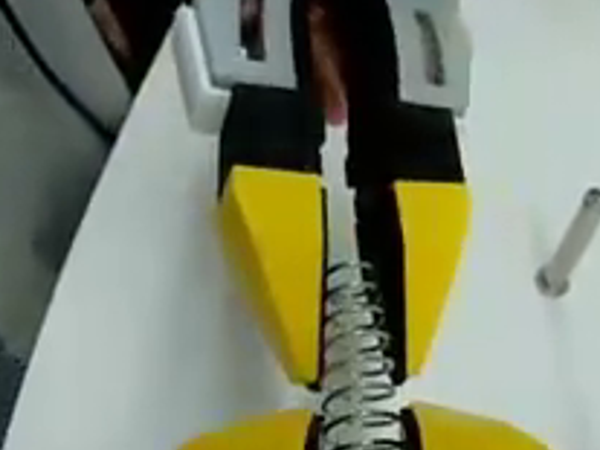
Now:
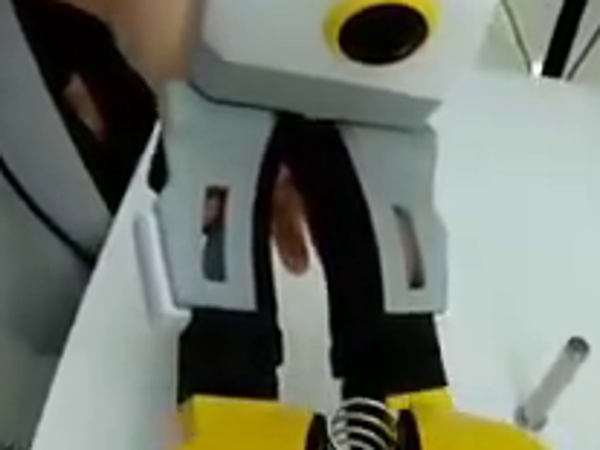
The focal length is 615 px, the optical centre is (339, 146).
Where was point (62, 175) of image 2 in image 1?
[87, 57]
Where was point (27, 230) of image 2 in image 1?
[52, 118]
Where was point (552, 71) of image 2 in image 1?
out of view
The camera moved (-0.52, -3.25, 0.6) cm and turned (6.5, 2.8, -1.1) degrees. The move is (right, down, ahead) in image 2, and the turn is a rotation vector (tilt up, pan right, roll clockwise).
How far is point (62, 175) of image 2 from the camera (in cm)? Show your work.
Match in image 1: (87, 57)
Lens distortion: too large to triangulate
Depth by eye ~ 30.6 cm
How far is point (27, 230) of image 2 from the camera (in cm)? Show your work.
Match in image 1: (52, 118)
Lens distortion: too large to triangulate
Depth by eye ~ 27.7 cm
